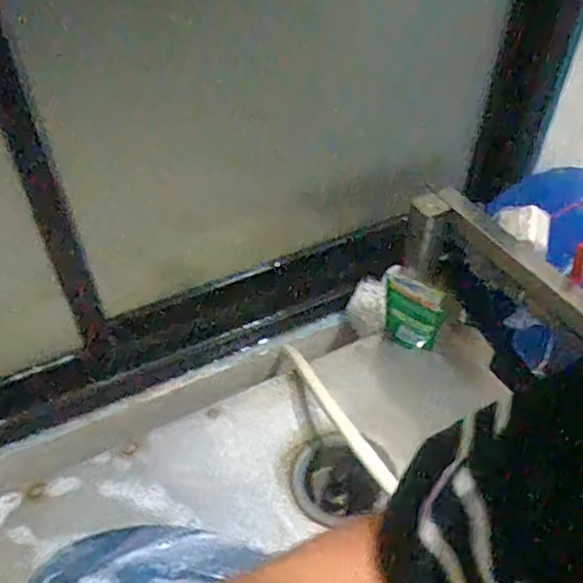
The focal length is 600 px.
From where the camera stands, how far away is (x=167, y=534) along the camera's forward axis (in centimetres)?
43.7

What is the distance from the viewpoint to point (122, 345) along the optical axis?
829 millimetres

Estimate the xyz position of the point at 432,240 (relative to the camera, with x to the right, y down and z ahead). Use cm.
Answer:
(19.8, -7.1, 83.4)

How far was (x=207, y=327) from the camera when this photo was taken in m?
0.89

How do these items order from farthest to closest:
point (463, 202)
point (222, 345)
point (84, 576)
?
point (222, 345) → point (463, 202) → point (84, 576)

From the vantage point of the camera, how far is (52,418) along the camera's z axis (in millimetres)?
830

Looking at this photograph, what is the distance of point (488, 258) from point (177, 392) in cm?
47.8

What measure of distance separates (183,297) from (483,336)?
43.3 centimetres

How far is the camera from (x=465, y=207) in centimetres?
79.9

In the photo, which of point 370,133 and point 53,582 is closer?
point 53,582

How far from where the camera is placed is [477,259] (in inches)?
31.41

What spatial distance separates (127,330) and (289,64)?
418 millimetres

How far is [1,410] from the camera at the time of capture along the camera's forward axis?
80.1cm

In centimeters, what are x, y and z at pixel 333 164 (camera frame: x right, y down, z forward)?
(5.9, -17.7, 83.0)

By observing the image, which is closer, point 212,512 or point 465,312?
point 212,512

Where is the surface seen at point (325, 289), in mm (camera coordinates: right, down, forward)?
(53, -2, 920)

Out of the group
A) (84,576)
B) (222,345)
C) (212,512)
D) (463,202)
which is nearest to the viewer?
(84,576)

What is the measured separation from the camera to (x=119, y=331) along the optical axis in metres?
0.83

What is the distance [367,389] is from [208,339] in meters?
0.25

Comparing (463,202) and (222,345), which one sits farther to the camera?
(222,345)

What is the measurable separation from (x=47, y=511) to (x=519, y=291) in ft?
2.11

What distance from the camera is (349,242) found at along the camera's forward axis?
91.1cm

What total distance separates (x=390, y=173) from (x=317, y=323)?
0.26 meters
